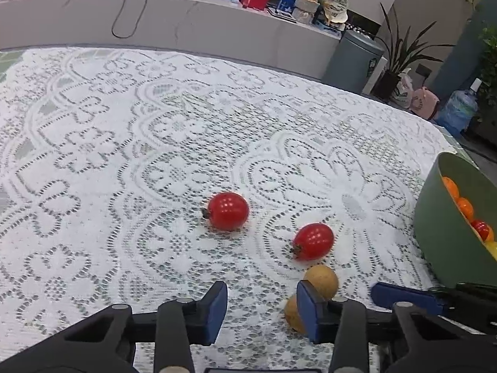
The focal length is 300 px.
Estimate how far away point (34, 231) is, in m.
0.17
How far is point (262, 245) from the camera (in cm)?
23.9
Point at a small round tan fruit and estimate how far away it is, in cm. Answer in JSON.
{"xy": [321, 277], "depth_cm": 21.1}
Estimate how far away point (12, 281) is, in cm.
14.6
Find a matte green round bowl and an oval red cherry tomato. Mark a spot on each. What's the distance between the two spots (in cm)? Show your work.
Matte green round bowl: at (450, 245), depth: about 24.1 cm
Oval red cherry tomato: at (226, 210), depth: about 22.1 cm
Offset across the image: about 20.8 cm
Depth offset = 24.1 - 22.1 = 2.0 cm
Distance = sqrt(offset across the image^2 + depth offset^2) = sqrt(20.8^2 + 2.0^2) = 20.9 cm
